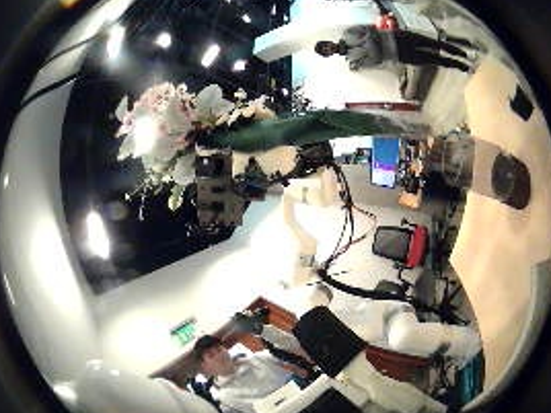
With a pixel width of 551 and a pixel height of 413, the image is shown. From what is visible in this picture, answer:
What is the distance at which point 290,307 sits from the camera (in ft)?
5.182

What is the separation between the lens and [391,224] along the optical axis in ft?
6.540

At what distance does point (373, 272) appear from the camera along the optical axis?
175.0 centimetres

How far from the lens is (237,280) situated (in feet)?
6.387

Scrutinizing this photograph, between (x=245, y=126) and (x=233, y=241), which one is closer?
(x=245, y=126)

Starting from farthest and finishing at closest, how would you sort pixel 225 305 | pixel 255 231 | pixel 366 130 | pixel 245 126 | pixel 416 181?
1. pixel 255 231
2. pixel 225 305
3. pixel 416 181
4. pixel 245 126
5. pixel 366 130

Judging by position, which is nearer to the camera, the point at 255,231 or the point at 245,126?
the point at 245,126

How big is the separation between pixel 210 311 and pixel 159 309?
659 mm

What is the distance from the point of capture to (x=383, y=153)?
152.0 centimetres

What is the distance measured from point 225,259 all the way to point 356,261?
200.0cm

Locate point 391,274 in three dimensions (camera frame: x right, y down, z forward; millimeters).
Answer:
(1557, 883, 1632)

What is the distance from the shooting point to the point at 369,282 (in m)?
1.675

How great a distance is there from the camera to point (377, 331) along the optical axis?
0.295 meters

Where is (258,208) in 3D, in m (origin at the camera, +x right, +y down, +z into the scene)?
(-0.358, 0.039, 3.163)

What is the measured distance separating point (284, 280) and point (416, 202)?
5.757 ft

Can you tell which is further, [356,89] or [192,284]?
[356,89]

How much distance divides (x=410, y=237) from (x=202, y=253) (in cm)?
320.7

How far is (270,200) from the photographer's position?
3159 mm

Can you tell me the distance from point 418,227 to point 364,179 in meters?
1.084

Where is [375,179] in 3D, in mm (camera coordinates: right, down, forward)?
(1317, -374, 1826)

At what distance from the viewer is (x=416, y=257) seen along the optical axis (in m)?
1.286

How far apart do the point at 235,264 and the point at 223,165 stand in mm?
2322

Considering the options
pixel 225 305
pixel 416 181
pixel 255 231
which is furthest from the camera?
pixel 255 231
